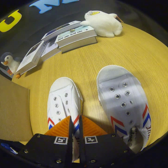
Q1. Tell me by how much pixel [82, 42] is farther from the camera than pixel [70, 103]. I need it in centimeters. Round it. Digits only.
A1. 12

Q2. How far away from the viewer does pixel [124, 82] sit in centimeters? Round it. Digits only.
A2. 13

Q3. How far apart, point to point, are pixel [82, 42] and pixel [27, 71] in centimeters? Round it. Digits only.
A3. 38

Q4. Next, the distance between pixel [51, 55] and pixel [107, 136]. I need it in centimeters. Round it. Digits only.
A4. 41

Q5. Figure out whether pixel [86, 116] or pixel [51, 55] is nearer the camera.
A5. pixel [86, 116]

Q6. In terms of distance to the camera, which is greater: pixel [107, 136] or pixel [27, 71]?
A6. pixel [27, 71]

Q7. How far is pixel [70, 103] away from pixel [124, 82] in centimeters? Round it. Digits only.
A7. 11

